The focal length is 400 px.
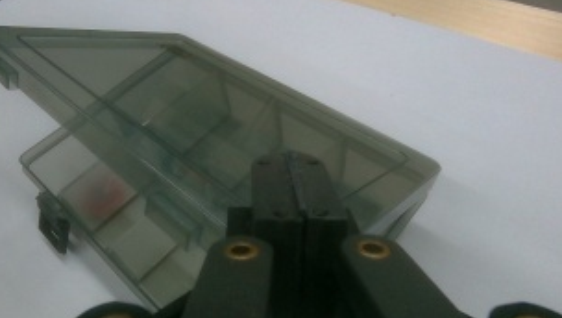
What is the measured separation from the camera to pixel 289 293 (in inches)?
3.14

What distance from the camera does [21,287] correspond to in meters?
0.221

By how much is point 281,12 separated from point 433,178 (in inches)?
9.21

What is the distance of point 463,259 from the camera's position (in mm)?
220

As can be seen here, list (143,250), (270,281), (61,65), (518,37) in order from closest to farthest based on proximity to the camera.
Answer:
1. (270,281)
2. (61,65)
3. (143,250)
4. (518,37)

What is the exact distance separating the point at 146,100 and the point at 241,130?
0.185 feet

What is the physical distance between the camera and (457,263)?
0.220 meters

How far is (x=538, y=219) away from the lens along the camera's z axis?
23.3cm

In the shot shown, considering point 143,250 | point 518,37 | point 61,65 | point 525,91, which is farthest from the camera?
point 518,37

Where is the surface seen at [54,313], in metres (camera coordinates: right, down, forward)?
(-0.125, 0.085, 0.211)

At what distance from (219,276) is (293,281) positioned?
21mm

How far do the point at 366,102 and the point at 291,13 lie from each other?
130 mm

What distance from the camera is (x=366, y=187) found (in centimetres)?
18.9

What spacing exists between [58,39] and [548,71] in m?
0.327

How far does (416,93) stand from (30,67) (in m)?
0.244

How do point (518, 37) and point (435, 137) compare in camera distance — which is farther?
point (518, 37)

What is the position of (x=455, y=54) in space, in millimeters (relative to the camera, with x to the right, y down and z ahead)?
(134, -81, 320)

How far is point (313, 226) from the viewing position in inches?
3.04

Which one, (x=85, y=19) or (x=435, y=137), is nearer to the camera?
(x=435, y=137)

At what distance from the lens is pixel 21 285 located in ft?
0.727

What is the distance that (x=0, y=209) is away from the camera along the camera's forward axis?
0.833ft

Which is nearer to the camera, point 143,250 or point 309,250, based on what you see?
point 309,250

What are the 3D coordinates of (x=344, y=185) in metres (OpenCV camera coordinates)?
(0.029, 0.013, 0.192)
